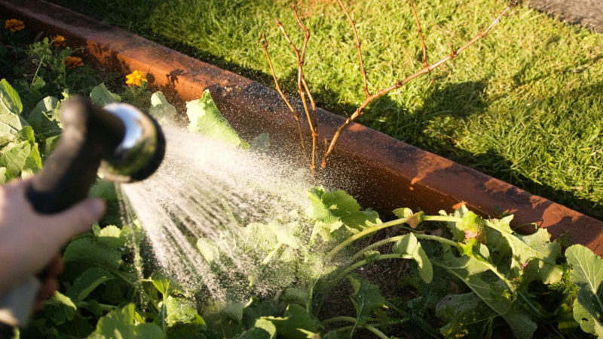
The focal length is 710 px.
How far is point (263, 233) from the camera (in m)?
1.063
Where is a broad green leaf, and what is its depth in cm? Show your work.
Position in the image: (529, 252)
Edge pixels: (485, 221), (562, 275)
Span in the image = sqrt((562 - 485)**2 + (275 - 221)**2) = 94 px
Real span ~ 14.5 cm
Distance = focal length * real span / span in the image = 710 * 14.5 / 94 = 109.5 cm
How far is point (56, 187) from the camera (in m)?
0.674
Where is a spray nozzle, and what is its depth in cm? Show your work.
Position in the image: (96, 150)
Edge pixels: (27, 195), (152, 118)
Span in the image = sqrt((152 - 27)**2 + (195 - 118)**2) = 147 px
Real span ~ 14.4 cm
Distance = focal length * real span / span in the image = 710 * 14.4 / 147 = 69.6 cm
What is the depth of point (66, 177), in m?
0.677
